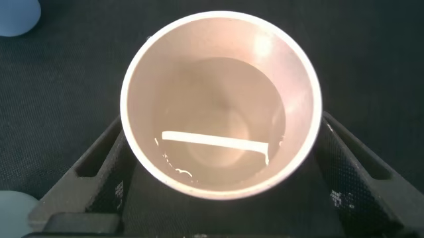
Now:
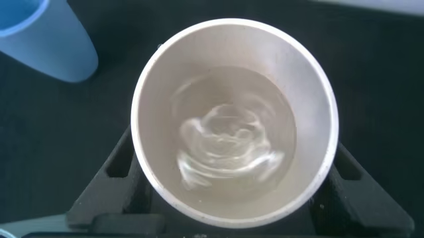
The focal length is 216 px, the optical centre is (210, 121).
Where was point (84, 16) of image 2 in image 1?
out of view
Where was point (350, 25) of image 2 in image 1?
out of view
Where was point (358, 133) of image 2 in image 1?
[364, 77]
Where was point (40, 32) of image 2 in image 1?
out of view
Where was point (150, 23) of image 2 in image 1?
out of view
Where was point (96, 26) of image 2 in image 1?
out of view
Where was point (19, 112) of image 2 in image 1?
out of view
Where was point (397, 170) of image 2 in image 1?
[414, 118]
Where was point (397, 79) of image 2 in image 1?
[408, 12]
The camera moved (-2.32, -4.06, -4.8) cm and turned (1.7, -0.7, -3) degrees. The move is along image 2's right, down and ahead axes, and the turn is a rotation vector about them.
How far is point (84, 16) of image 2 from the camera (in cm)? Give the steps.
In image 1: out of view, so can't triangulate
Depth by eye ≈ 29.6 cm
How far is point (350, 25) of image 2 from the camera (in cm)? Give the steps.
In image 1: out of view, so can't triangulate
Depth by eye ≈ 28.9 cm
